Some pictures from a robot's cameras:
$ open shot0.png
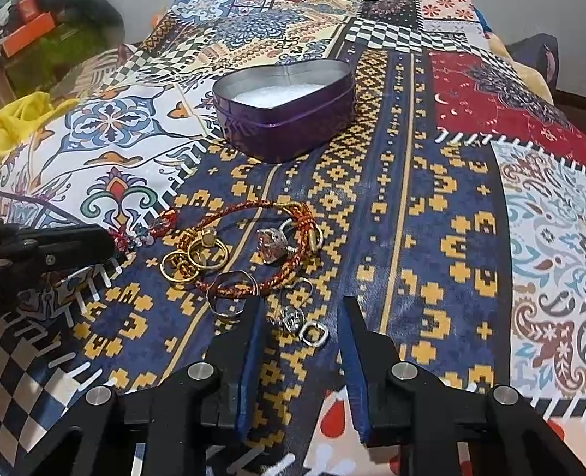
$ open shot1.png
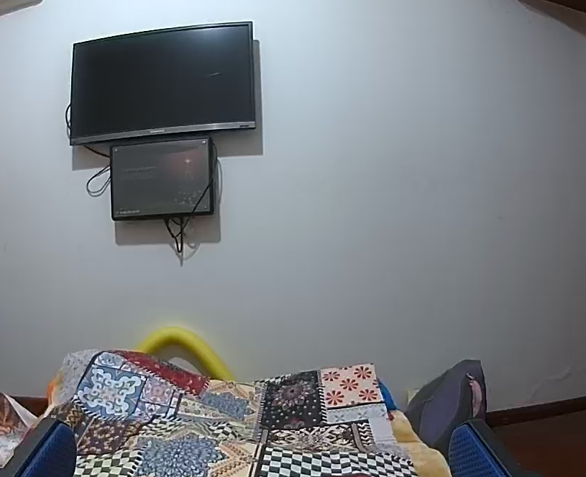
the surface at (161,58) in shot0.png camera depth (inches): 14.3
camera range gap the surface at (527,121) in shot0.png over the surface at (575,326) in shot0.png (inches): 3.7
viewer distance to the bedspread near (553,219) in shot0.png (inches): 5.2
